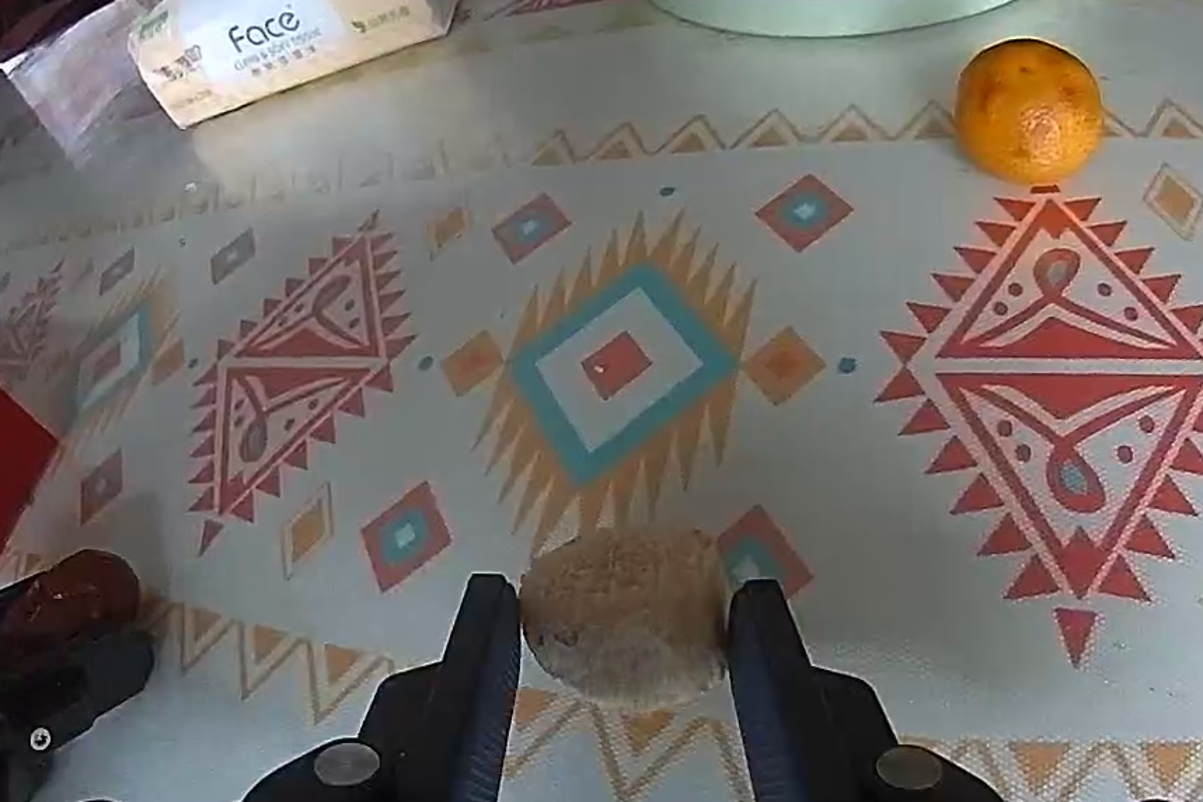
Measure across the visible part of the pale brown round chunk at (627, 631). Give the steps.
Physical span: about 2.7 cm
Endpoints: (618, 527), (635, 710)
Apparent span = sqrt((635 - 618)^2 + (710 - 527)^2) = 184 px
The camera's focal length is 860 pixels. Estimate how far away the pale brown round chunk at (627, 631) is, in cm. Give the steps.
Distance from the camera = focal length * physical span / apparent span = 860 * 2.7 / 184 = 12.6 cm
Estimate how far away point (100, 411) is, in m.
0.240
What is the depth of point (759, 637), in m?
0.103
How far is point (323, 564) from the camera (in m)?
0.175
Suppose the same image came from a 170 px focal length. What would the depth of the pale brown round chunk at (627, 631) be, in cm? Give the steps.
Distance from the camera = focal length * physical span / apparent span = 170 * 2.7 / 184 = 2.5 cm
